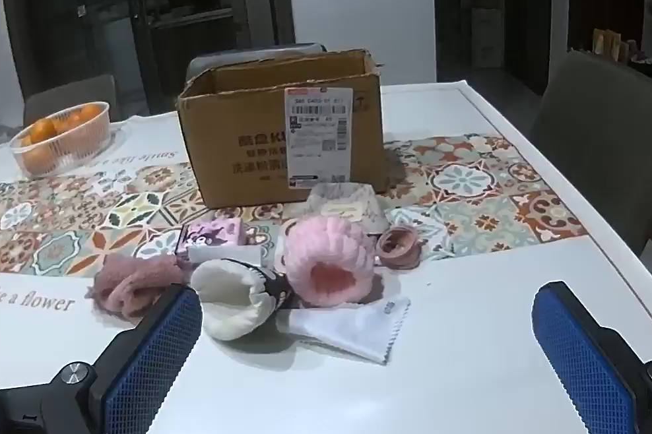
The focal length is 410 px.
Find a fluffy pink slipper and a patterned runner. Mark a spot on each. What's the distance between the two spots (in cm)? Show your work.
Fluffy pink slipper: pixel (328, 261), depth ≈ 31.3 cm
Patterned runner: pixel (471, 196), depth ≈ 48.1 cm
Difference across the image ≈ 16.2 cm
Depth difference = 48.1 − 31.3 = 16.8 cm
Total distance = √(difference across the image² + depth difference²) = √(16.2² + 16.8²) = 23.3 cm
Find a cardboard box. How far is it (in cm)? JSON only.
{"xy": [233, 109], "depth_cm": 43.1}
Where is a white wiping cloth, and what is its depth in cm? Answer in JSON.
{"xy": [229, 297], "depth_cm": 31.7}
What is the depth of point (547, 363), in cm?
26.4
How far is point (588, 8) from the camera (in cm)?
228.1
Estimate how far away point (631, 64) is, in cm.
216.8
